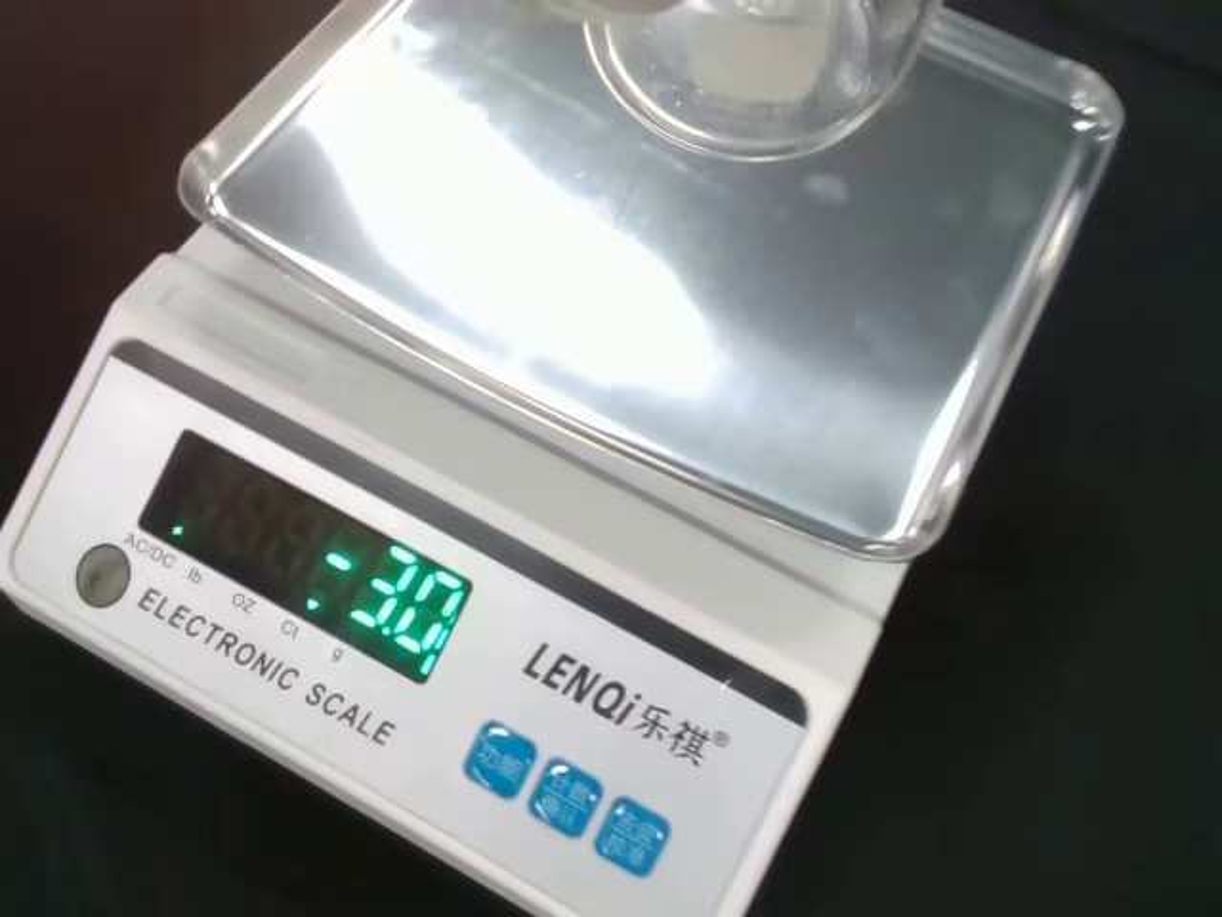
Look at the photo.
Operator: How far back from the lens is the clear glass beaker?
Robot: Depth: 0.299 m.
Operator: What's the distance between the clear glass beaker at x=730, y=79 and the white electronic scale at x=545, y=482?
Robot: Approximately 0.118 m.
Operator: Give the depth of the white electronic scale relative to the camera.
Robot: Somewhere near 0.262 m.
